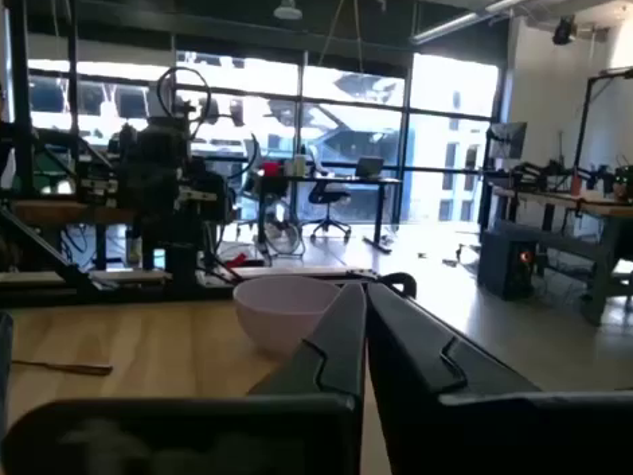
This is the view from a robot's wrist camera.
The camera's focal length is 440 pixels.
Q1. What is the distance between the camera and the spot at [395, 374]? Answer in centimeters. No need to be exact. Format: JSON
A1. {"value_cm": 9}

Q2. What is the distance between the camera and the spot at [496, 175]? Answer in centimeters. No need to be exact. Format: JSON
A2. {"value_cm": 393}

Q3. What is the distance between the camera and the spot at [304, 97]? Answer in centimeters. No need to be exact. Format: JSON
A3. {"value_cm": 471}

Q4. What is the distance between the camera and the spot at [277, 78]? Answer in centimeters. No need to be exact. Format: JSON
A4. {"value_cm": 463}

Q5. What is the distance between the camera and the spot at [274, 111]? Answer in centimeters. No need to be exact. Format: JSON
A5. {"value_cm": 469}

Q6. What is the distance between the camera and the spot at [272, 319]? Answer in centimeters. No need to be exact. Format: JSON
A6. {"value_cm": 53}

